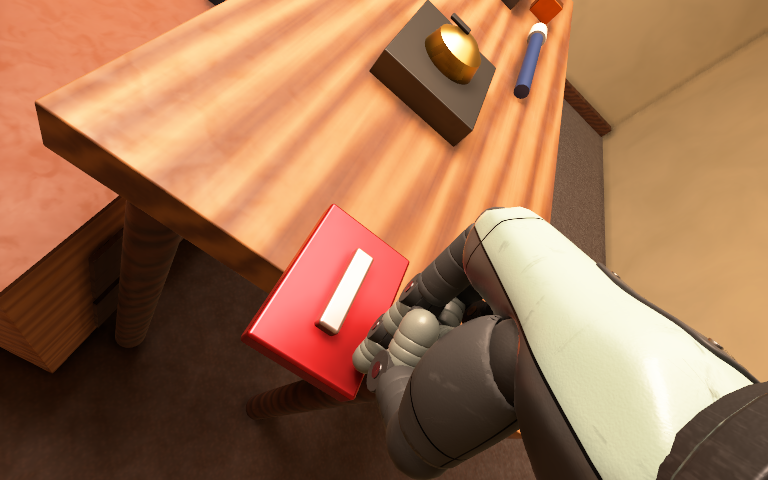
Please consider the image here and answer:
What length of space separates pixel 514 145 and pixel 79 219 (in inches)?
22.95

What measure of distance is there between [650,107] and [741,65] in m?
0.568

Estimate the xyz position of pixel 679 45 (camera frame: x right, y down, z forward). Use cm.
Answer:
(207.2, -136.4, 268.1)

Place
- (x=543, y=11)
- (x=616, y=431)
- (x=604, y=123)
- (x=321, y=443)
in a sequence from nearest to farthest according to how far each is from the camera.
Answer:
(x=616, y=431), (x=543, y=11), (x=321, y=443), (x=604, y=123)

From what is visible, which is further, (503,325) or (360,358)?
(360,358)

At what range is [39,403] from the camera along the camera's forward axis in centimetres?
76.8

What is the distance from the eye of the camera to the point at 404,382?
0.444ft

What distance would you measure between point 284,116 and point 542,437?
343mm

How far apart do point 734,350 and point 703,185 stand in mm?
1036

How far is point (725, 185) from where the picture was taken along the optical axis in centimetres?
202.8

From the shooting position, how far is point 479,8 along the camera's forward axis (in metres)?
0.728

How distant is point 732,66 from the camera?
2.535 meters

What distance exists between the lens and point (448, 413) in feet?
0.320

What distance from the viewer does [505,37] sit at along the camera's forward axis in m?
0.741

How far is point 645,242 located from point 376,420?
1951 millimetres

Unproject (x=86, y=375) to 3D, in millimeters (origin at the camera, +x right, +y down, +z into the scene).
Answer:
(-641, 292, 824)

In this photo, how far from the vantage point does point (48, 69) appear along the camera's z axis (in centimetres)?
49.3

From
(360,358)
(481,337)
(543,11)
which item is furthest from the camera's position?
(543,11)

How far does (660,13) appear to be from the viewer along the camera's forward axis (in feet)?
8.510

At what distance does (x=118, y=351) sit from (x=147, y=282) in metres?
0.483

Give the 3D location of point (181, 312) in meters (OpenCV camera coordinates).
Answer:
(-0.515, 0.184, 0.972)

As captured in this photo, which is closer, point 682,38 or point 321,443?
point 321,443

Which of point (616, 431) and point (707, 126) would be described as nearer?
point (616, 431)
